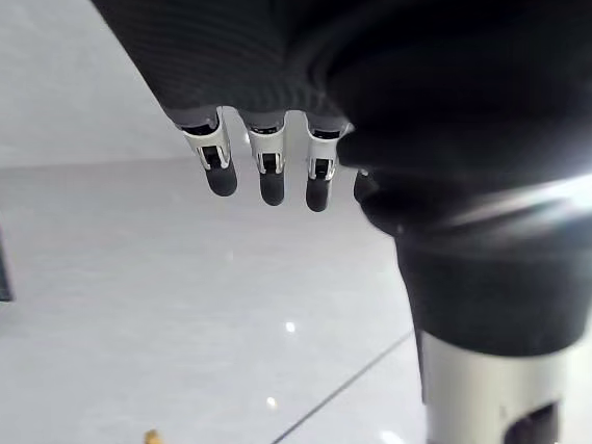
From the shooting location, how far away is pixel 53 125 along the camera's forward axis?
3.377 ft

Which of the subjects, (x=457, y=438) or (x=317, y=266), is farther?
(x=317, y=266)

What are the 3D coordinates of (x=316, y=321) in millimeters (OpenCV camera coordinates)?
(56, 261, 809)

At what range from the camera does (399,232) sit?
0.068m

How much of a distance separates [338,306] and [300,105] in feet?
2.747

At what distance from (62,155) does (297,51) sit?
129.4cm

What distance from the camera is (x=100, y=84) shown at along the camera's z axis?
1.012 m

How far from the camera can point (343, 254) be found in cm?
106.2

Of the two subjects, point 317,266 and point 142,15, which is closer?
point 142,15

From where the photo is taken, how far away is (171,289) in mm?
786

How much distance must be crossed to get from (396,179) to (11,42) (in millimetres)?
1219

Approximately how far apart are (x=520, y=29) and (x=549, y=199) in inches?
0.96

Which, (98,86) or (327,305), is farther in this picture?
(98,86)

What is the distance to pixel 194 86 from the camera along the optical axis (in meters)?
0.073

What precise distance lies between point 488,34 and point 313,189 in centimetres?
15.6

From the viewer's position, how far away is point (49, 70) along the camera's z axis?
946 mm

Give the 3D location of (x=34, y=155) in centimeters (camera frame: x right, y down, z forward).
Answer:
(-83.2, -21.1, 105.7)

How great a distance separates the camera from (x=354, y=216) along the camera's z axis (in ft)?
4.176

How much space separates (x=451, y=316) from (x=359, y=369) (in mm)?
761

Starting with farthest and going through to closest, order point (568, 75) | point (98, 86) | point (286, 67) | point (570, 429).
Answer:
point (98, 86)
point (570, 429)
point (286, 67)
point (568, 75)

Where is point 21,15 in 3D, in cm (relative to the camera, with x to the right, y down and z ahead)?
(-70.7, -53.3, 85.4)

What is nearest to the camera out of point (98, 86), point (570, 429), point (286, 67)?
point (286, 67)

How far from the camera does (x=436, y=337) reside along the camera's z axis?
59 mm
